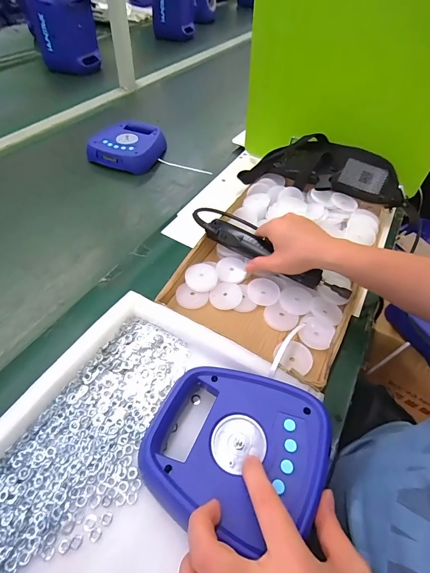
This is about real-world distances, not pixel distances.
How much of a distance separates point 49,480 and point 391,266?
0.456m

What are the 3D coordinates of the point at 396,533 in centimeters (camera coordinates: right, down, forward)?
(13.7, 18.8, 23.3)

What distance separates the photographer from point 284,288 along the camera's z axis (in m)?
0.487

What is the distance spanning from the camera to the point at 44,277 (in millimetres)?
503

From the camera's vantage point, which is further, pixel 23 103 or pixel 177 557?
pixel 23 103

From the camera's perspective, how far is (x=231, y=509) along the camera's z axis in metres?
0.259

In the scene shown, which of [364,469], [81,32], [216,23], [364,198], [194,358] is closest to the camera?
[364,469]

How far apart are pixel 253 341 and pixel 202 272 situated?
0.137 meters

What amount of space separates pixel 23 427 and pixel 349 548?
327 mm

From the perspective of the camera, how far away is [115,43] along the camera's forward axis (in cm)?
93.1

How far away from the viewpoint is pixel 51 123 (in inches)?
33.98

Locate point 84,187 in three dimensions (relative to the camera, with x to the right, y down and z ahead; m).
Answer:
(-0.288, -0.219, 0.681)

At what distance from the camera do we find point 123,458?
1.054ft

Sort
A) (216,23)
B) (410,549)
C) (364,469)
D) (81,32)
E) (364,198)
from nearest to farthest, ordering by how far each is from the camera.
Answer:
1. (410,549)
2. (364,469)
3. (364,198)
4. (81,32)
5. (216,23)

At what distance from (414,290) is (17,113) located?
1370 millimetres

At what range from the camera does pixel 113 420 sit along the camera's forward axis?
34.3 cm

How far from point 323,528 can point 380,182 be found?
560mm

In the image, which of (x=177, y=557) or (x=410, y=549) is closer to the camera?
(x=410, y=549)

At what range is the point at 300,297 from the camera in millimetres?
475

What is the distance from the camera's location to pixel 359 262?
0.405 meters

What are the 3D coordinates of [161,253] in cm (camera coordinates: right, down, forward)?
(-9.6, -5.9, 55.0)

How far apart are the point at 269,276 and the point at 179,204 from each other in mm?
276
